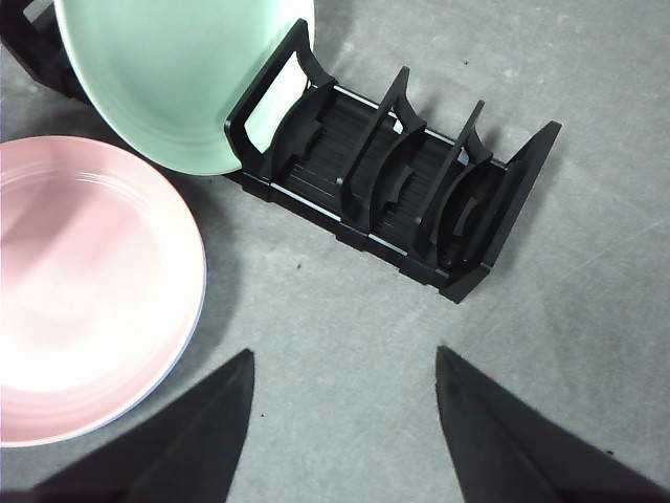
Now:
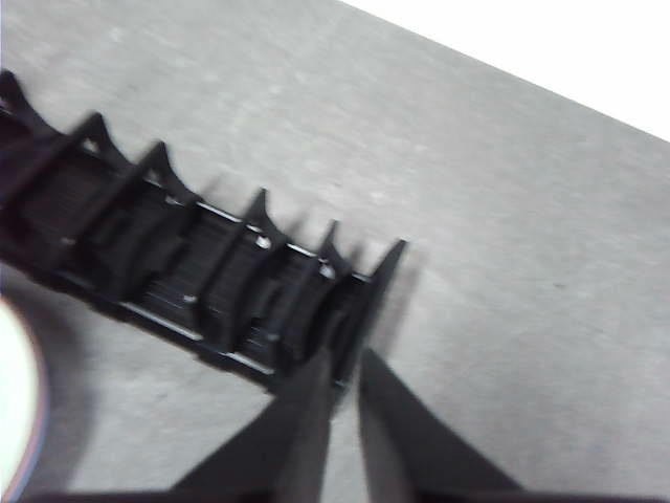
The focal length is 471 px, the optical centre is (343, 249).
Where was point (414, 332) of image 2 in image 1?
[541, 221]
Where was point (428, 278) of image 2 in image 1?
[562, 165]
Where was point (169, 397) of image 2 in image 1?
[306, 268]
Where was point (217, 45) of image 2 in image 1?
out of view
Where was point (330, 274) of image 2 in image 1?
[463, 159]
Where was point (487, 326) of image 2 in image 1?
[623, 217]
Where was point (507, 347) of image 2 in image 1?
[643, 240]
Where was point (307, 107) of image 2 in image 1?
out of view
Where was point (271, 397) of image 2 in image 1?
[396, 274]
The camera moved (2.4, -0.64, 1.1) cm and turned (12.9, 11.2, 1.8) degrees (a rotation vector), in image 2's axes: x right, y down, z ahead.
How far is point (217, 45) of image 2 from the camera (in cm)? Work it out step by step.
Match in image 1: out of view, so can't triangulate
Estimated depth ≈ 52.9 cm
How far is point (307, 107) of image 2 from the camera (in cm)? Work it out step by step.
Match in image 1: out of view, so can't triangulate
Estimated depth ≈ 50.2 cm
